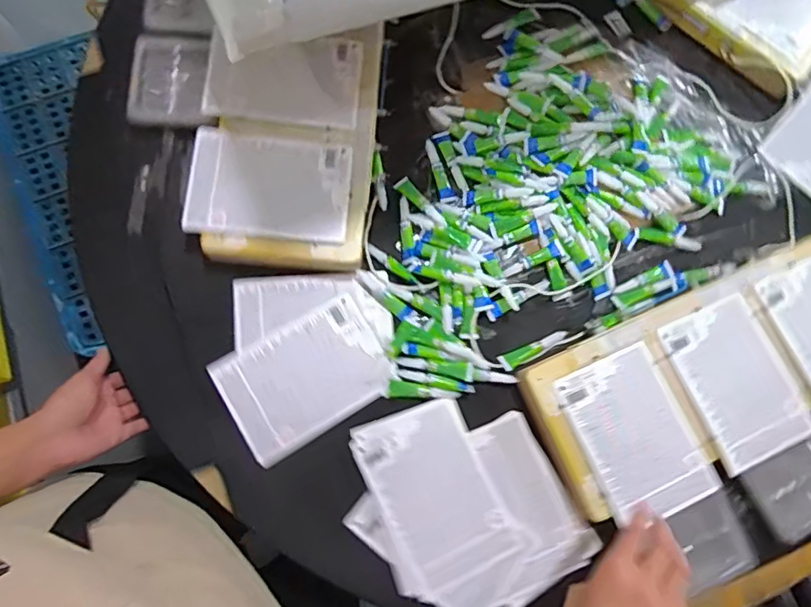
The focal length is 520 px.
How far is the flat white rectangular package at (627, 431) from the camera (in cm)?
54.4
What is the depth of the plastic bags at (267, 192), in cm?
56.1
